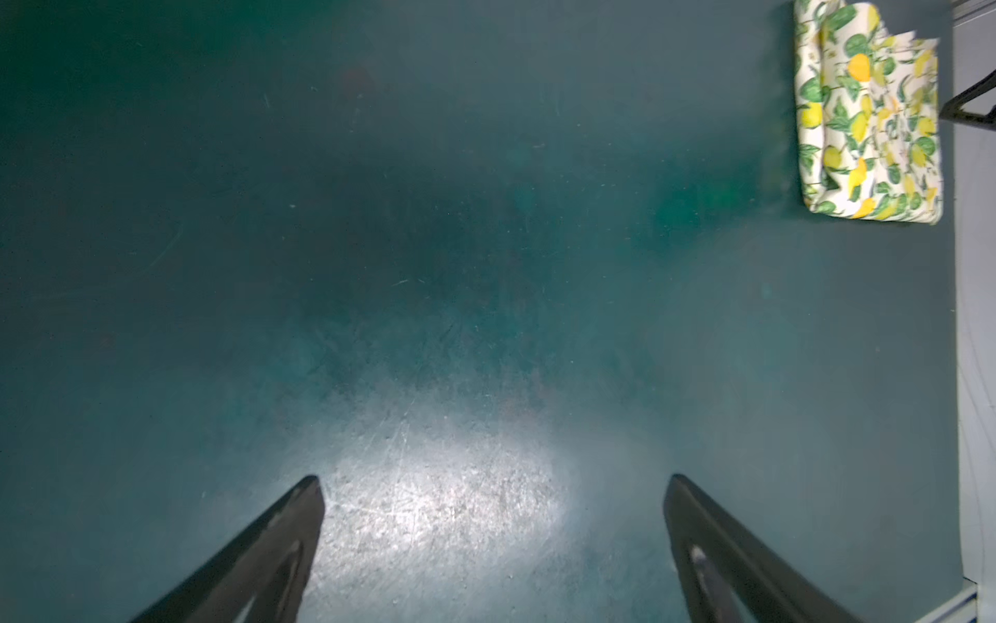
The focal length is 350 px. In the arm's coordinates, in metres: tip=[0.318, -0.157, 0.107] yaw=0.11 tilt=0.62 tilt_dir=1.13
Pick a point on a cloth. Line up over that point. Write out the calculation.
Cloth: at (866, 72)
Spot straight below the gripper: (424, 414)
Offset right in the image: about 0.362 m
Offset up in the image: about 0.240 m
Image right, in the arm's axes = (cos(yaw), sin(yaw)) = (cos(0.11), sin(0.11)) = (0.994, 0.110)
Image up, in the arm's axes = (-sin(yaw), cos(yaw)) = (-0.110, 0.994)
Move = offset right * image right + offset up * image up = 0.362 * (0.994, 0.110) + 0.240 * (-0.110, 0.994) = (0.333, 0.278) m
Target = tip + move = (0.318, -0.157) + (0.333, 0.278) = (0.651, 0.121) m
Length of the move = sqrt(0.333^2 + 0.278^2) = 0.434 m
Lined up before the move (within 0.02 m)? 0.434 >= 0.02, so no
